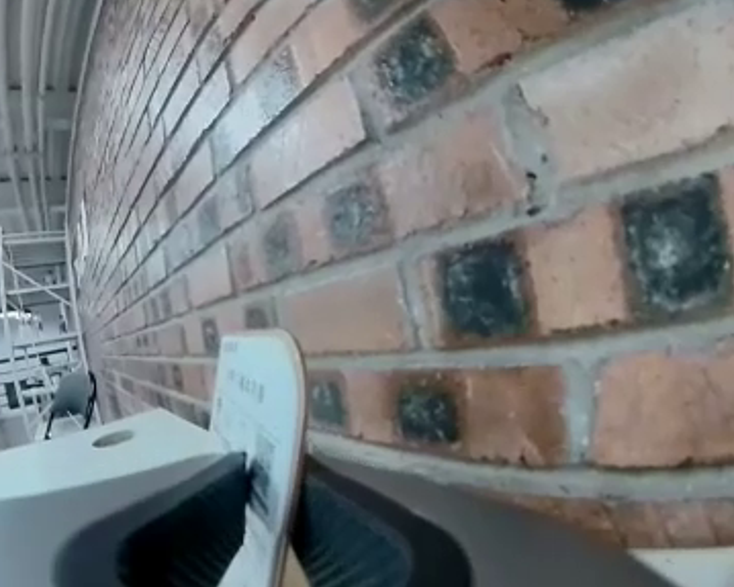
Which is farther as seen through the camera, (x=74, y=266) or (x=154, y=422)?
(x=74, y=266)

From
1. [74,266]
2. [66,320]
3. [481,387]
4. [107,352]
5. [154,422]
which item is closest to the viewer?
[481,387]

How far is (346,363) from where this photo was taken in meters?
0.202

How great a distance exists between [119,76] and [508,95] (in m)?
0.853

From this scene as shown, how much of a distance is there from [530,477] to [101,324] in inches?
56.11

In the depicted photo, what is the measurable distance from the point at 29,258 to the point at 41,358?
1172 millimetres

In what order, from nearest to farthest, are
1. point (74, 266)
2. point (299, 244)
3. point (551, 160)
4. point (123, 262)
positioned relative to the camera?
point (551, 160) → point (299, 244) → point (123, 262) → point (74, 266)

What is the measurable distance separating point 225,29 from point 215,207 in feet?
0.614

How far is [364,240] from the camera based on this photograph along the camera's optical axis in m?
0.182

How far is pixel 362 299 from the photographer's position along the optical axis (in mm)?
189

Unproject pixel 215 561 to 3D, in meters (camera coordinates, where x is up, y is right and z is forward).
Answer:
(-0.085, -0.041, 0.070)

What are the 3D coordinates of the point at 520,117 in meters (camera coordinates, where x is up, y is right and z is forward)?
(0.074, 0.070, 0.126)

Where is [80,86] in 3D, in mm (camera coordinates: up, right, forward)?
(1262, -1558, 1086)

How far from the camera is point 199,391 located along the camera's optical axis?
36.3 cm

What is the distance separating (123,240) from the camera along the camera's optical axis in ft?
1.785

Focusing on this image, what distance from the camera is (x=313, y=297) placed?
0.213 meters

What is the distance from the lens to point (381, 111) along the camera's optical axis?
0.163 metres

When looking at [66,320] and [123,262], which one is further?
[66,320]

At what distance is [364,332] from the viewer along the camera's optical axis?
0.191 metres

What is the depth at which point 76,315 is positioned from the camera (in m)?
1.745

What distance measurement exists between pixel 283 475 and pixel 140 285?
1.905 feet

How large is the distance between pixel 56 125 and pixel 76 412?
224.2cm
